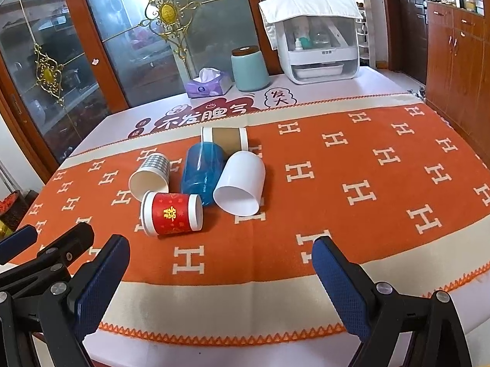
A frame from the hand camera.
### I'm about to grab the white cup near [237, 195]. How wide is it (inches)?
2.5

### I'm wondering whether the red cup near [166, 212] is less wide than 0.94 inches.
No.

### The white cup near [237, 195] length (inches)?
4.0

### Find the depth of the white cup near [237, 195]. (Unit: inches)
13.1

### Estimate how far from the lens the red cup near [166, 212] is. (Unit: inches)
12.7

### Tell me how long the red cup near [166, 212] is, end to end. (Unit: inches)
3.5

